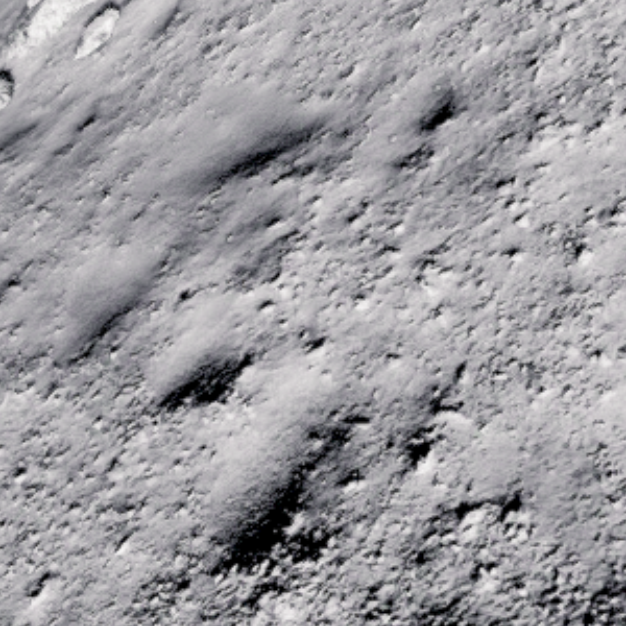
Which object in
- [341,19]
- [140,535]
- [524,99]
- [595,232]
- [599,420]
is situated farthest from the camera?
[341,19]

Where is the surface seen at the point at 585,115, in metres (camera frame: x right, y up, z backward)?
(1.61, 1.17, -3.88)

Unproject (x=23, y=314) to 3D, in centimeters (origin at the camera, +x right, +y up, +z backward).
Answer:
(-234, 0, -547)

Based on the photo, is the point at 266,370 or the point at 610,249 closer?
the point at 610,249

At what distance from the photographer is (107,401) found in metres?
4.45

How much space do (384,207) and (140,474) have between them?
7.25ft

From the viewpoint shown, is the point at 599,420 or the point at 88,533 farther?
the point at 88,533

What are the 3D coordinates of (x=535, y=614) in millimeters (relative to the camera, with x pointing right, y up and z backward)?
(902, -1216, -2718)

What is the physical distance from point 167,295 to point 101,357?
2.07ft

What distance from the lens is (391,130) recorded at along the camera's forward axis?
181 inches

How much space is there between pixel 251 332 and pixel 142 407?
2.78ft

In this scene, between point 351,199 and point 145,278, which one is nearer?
point 351,199

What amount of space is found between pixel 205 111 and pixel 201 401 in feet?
9.88

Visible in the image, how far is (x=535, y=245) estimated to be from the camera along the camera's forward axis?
3.59 m

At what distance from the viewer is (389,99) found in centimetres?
481

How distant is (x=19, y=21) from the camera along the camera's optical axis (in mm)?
9168

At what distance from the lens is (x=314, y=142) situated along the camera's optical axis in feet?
16.2

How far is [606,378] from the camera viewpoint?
3062 mm

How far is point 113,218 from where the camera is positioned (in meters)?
5.66

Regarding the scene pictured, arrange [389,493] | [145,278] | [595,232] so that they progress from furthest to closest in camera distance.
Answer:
[145,278], [595,232], [389,493]

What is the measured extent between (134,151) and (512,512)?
471 centimetres

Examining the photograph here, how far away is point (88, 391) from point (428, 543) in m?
2.61

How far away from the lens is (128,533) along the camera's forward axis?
3832 mm
